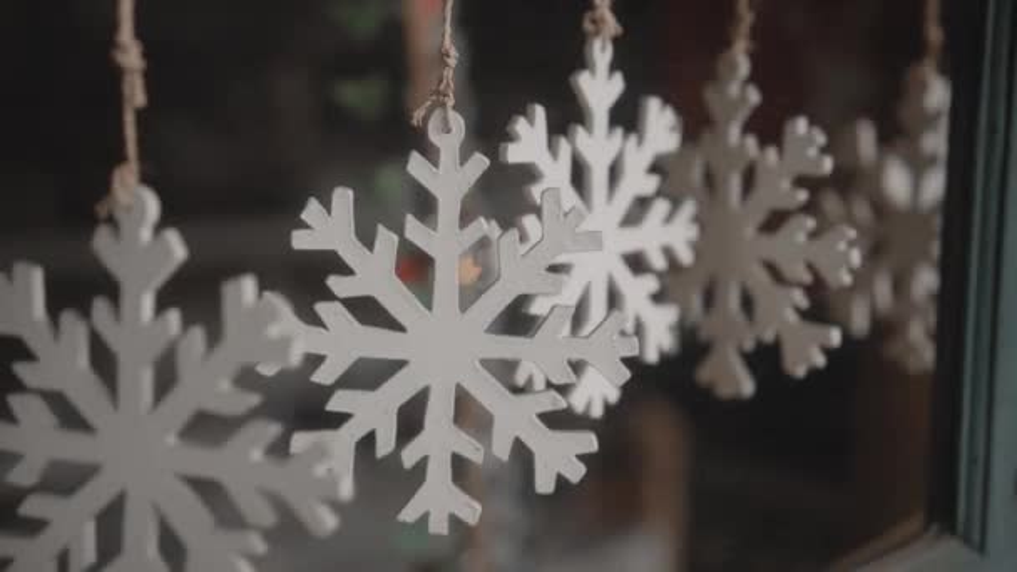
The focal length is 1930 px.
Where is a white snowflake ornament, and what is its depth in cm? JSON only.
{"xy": [450, 335], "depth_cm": 46.2}
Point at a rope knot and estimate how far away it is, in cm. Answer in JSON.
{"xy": [132, 71], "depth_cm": 43.3}
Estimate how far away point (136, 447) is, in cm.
42.8
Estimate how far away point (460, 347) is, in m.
0.462
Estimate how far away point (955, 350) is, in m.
0.556
